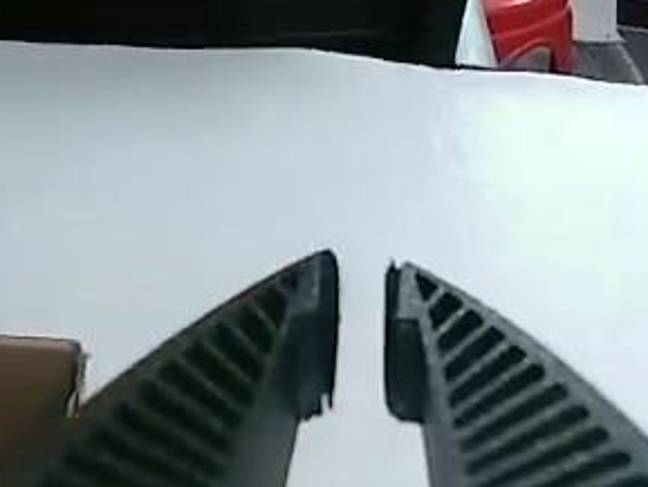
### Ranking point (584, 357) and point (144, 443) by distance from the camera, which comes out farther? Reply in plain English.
Looking at point (584, 357) and point (144, 443), the one further back is point (584, 357).

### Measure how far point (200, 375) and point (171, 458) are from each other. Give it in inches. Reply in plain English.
The actual distance between point (200, 375) and point (171, 458) is close to 0.5 inches.

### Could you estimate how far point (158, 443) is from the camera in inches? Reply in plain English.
The camera sees point (158, 443) at a depth of 4.0 inches.

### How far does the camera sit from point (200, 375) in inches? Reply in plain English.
Point (200, 375) appears at a camera distance of 4.3 inches.

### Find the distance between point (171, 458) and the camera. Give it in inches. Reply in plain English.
Point (171, 458) has a depth from the camera of 3.9 inches.

